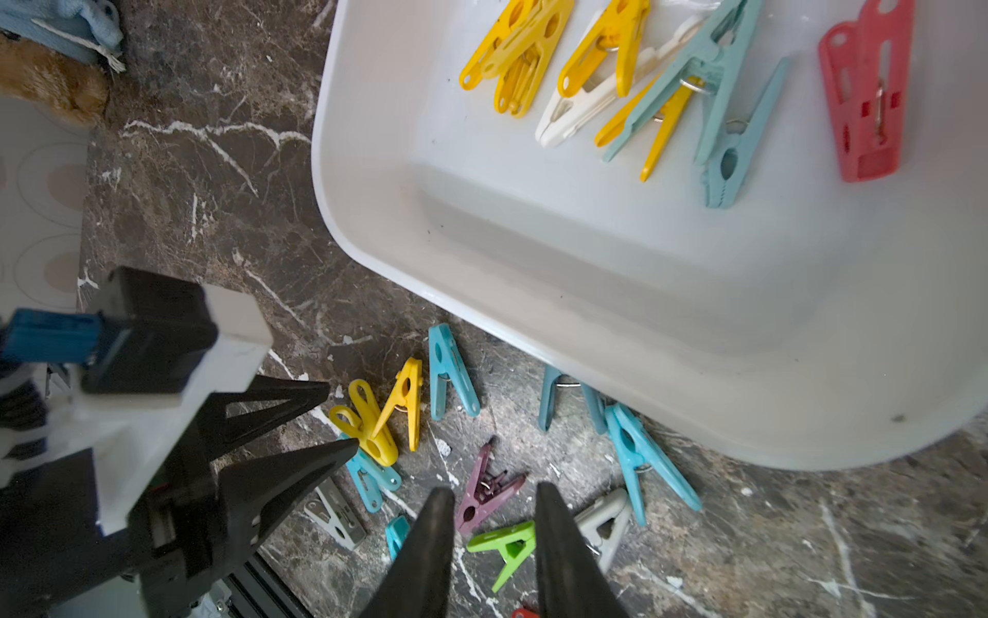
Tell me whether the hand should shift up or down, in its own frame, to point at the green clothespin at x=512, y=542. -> For pointing at the green clothespin at x=512, y=542, the required vertical shift in the gripper's own frame is down.
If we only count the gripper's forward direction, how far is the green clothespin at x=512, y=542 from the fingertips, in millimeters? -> In the pointing direction, the distance still to close between the jaws and the green clothespin at x=512, y=542 is 61 mm.
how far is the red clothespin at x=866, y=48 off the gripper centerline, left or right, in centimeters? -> Centering the tool tip on the red clothespin at x=866, y=48 calls for a sideways translation of 12.3 cm to the right.
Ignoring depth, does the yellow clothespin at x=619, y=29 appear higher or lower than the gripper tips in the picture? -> In the picture, the yellow clothespin at x=619, y=29 appears higher than the gripper tips.
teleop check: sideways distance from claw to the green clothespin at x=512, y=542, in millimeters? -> I need to move sideways to line up with the green clothespin at x=512, y=542, and the move is 11 mm to the right.
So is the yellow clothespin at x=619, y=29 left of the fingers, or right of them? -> In this image, the yellow clothespin at x=619, y=29 sits on the gripper's right.
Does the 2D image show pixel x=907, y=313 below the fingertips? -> No.
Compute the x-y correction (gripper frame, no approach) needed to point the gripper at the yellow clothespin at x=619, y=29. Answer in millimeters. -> The alignment correction needed for the yellow clothespin at x=619, y=29 in gripper coordinates is 53 mm to the right and 121 mm up.
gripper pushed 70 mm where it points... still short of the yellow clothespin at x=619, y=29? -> Yes
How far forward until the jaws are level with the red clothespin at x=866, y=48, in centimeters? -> The approach-axis offset between the TCP and the red clothespin at x=866, y=48 is 7.7 cm.
